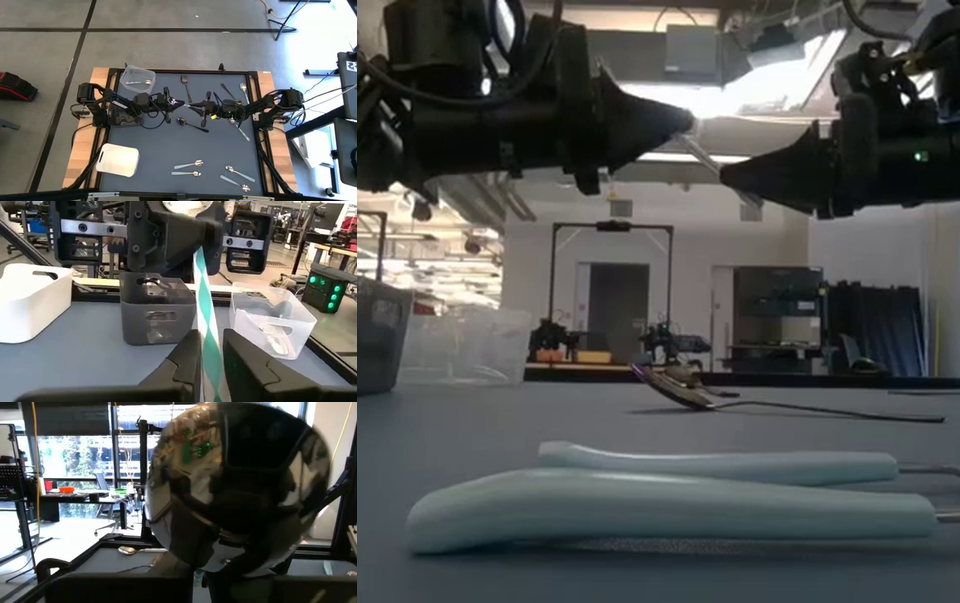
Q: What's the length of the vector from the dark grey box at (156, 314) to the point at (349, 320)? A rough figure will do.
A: 3355 millimetres.
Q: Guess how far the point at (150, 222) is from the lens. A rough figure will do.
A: 167 millimetres.
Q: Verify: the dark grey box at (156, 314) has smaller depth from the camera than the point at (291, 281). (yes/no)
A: Yes.
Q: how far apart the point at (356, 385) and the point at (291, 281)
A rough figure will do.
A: 3622 millimetres.
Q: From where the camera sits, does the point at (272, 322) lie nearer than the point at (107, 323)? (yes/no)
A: Yes.
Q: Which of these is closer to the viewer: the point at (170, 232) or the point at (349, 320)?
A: The point at (170, 232).
